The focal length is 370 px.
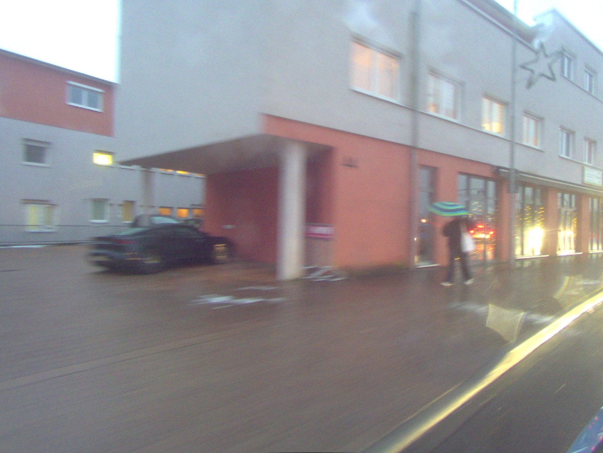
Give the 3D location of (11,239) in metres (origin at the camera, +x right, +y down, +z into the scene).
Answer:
(-15.83, 0.70, 20.97)

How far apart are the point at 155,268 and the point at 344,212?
494cm

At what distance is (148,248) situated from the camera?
9.46 meters

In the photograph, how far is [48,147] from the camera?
73.3ft

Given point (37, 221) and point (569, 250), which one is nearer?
point (569, 250)

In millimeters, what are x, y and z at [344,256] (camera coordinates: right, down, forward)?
(1022, 691, 8921)

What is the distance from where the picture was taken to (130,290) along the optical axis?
727 centimetres

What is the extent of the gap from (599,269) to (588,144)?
10.3m

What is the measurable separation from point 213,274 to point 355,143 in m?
4.59

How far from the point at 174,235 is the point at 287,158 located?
163 inches

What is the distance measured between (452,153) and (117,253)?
388 inches

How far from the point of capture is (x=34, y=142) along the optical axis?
21837 millimetres

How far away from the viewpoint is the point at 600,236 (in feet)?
65.2

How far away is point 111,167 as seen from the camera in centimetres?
2477

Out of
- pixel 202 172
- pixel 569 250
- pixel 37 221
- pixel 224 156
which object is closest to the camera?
pixel 224 156

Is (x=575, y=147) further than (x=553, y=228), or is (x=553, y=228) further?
(x=575, y=147)

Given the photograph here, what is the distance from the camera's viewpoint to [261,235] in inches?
487

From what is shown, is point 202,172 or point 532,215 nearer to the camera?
point 202,172

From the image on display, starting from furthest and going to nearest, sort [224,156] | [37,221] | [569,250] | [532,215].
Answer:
[37,221] > [569,250] > [532,215] > [224,156]

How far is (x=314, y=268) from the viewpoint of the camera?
388 inches

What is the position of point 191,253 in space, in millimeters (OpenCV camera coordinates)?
(-3093, 721, 10655)

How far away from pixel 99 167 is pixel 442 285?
23245 mm

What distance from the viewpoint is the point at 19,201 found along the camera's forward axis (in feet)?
69.5
